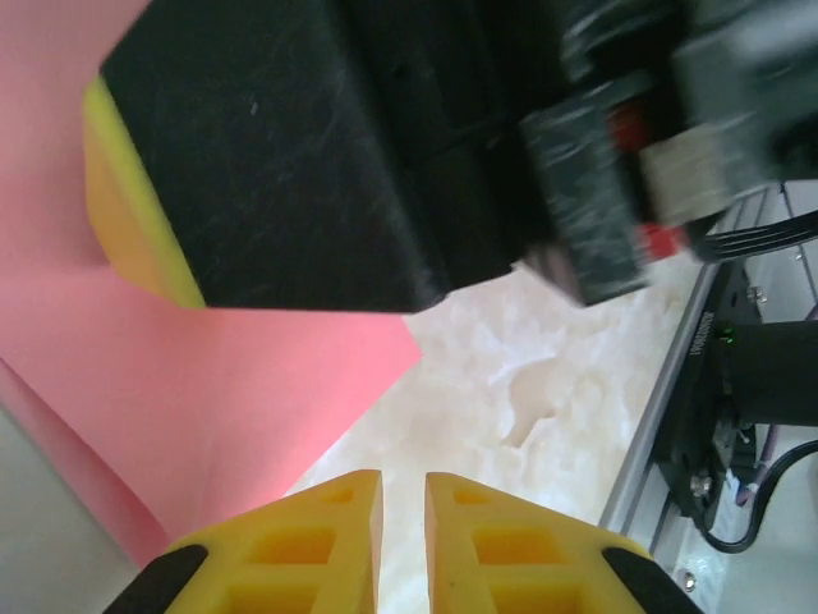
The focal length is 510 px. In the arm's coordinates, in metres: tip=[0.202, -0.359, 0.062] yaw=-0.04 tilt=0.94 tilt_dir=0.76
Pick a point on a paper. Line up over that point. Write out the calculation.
Paper: at (206, 409)
Where the gripper would land: (277, 467)
Offset right in the picture ≈ -0.020 m
Offset up in the picture ≈ 0.014 m
Picture right, in the arm's axes = (cos(yaw), sin(yaw)) = (cos(-0.04), sin(-0.04)) = (0.999, -0.040)
Picture up, in the arm's axes = (-sin(yaw), cos(yaw)) = (0.040, 0.999)
Move = offset right × picture right + offset up × picture up = -0.020 × (0.999, -0.040) + 0.014 × (0.040, 0.999) = (-0.019, 0.015) m
New position = tip + move = (0.202, -0.359) + (-0.019, 0.015) = (0.183, -0.344) m
Distance to move = √((-0.019)² + 0.015²) = 0.024 m
Lined up before the move (within 0.02 m)? 0.024 ≥ 0.02, so no
